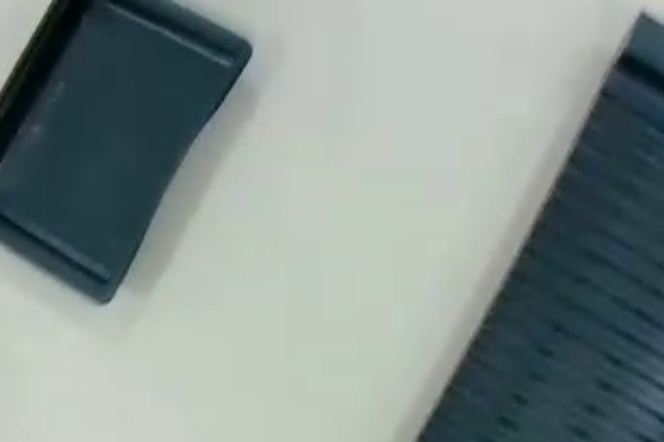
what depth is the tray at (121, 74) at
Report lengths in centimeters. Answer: 49.0
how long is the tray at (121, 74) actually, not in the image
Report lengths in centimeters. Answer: 18.7
